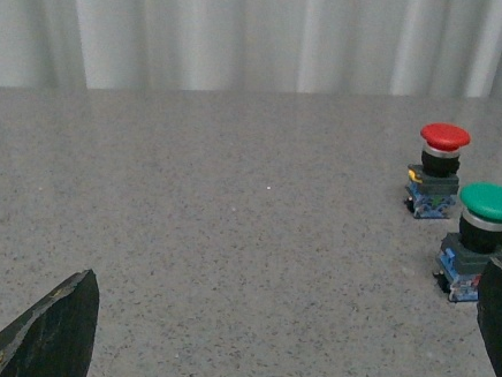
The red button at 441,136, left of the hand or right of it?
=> Right
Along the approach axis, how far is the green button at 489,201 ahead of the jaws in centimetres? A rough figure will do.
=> 16 centimetres
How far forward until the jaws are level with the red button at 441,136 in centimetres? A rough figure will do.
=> 26 centimetres
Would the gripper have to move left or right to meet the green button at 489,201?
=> Right
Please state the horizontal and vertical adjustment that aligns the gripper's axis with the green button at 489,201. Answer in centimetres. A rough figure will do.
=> Right 15 centimetres; down 8 centimetres
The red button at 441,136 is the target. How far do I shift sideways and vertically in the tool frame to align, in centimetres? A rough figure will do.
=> Right 15 centimetres; down 8 centimetres
